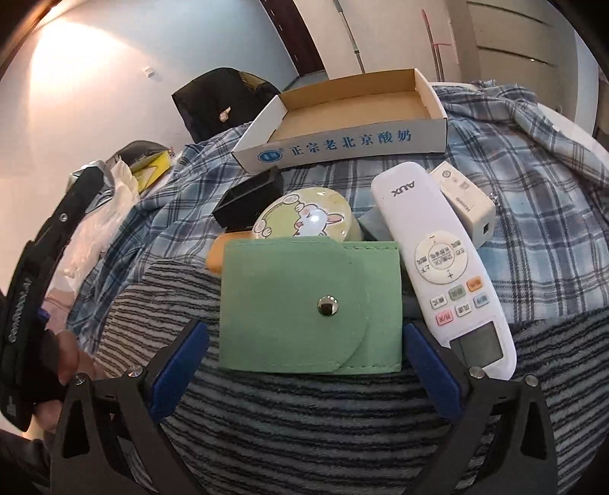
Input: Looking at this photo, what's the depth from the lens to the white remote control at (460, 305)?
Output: 9.1 centimeters.
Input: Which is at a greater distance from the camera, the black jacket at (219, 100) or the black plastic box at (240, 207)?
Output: The black jacket.
